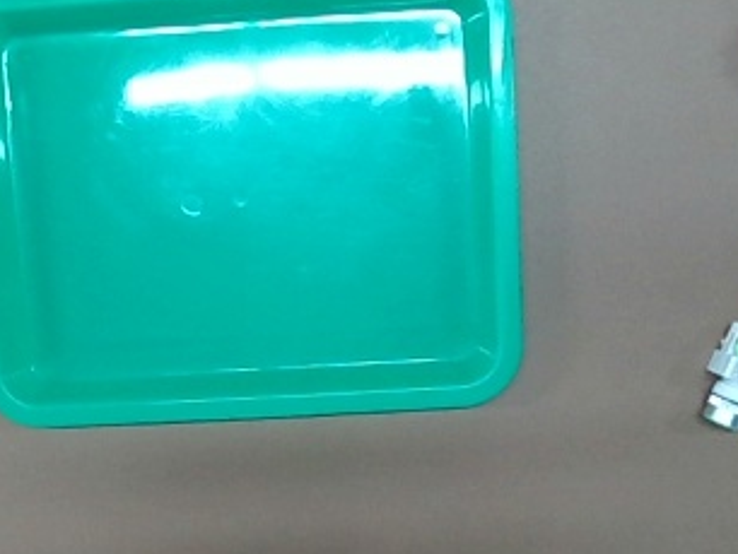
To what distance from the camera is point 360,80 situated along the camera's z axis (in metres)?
0.576

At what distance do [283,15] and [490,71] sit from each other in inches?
5.07

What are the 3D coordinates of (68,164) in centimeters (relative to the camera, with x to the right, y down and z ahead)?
(-18.7, -6.9, 57.5)

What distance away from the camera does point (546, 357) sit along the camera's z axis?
589mm

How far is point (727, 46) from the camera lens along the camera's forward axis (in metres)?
0.580

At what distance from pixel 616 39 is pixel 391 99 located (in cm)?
13.8

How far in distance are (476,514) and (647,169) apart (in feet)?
0.783

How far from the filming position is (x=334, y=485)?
1.937ft

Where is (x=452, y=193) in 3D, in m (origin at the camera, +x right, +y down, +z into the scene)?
(0.050, -0.050, 0.581)

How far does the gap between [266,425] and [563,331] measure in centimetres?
19.5

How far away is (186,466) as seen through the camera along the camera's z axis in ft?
1.930

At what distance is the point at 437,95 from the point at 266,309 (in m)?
0.167

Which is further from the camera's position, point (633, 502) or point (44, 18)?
point (633, 502)

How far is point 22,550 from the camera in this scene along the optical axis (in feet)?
1.934

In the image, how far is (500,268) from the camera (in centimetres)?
55.8

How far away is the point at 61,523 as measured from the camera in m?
0.589

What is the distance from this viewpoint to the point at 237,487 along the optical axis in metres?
0.590

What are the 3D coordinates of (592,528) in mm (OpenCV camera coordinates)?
(142, 161, 595)

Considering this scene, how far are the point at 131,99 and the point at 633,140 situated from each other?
1.005 ft

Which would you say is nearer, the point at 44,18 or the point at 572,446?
the point at 44,18
